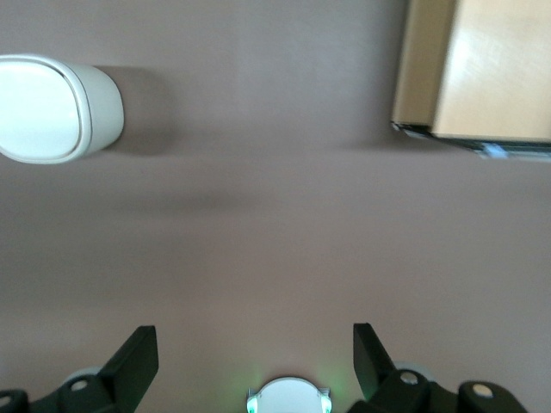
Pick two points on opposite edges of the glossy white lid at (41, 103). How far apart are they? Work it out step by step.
Physical size: about 12.3 cm
Edge pixels: (41, 59), (41, 160)
Size in the image = 160 - 59 = 101 px
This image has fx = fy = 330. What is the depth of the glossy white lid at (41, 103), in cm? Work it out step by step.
Distance = focal length * physical size / size in the image = 330 * 12.3 / 101 = 40.2 cm
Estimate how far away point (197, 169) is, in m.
0.575
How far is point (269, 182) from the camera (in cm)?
58.5
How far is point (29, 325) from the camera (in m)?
0.675
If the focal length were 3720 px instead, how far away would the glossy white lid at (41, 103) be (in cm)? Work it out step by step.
Distance = focal length * physical size / size in the image = 3720 * 12.3 / 101 = 453.0 cm
